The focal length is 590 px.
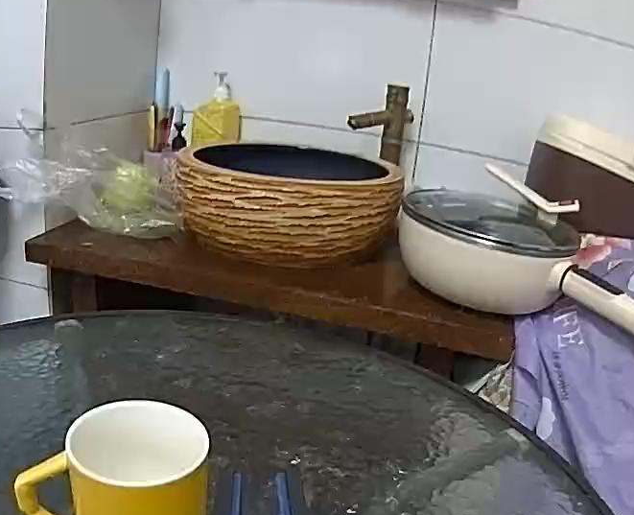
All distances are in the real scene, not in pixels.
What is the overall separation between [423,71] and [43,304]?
2.892ft

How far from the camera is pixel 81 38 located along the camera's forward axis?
38.47 inches

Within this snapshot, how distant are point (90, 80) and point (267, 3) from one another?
41.0cm

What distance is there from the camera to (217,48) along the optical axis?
1.237 m

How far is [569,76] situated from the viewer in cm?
109.5

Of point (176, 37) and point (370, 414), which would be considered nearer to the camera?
point (370, 414)

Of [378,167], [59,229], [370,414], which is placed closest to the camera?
[370,414]

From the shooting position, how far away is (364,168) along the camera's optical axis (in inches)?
43.95

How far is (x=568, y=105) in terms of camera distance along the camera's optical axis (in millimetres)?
1112

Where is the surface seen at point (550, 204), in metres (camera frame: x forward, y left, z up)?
(0.852, -0.356, 0.087)

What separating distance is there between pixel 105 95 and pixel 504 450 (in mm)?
971

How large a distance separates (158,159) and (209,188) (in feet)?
1.367

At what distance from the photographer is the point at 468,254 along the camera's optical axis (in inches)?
30.96

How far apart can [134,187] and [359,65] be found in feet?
1.746

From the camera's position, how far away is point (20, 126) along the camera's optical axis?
0.934 m

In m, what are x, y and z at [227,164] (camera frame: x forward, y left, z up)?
(1.108, 0.167, 0.179)

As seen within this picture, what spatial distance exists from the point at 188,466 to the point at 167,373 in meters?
0.297

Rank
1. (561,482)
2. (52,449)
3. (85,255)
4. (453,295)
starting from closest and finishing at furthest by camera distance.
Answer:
1. (52,449)
2. (561,482)
3. (453,295)
4. (85,255)

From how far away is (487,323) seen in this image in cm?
82.2

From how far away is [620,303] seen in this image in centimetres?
70.8

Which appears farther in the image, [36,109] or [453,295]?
[36,109]

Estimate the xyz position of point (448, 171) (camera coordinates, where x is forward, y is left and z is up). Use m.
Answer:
(1.209, -0.275, 0.183)

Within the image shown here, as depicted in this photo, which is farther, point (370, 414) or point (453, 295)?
point (453, 295)
